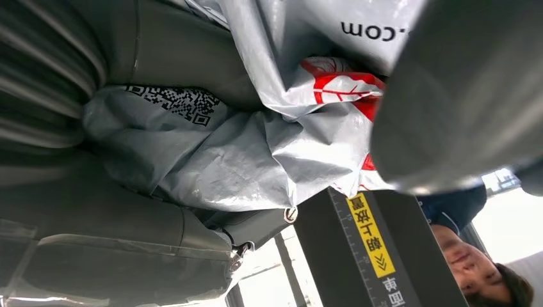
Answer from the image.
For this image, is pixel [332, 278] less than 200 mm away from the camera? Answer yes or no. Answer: no
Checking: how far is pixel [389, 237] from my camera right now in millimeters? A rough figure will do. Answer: Somewhere near 279 mm.
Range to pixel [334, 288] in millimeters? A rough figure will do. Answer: 272 mm, roughly.
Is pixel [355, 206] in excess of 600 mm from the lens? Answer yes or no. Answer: no
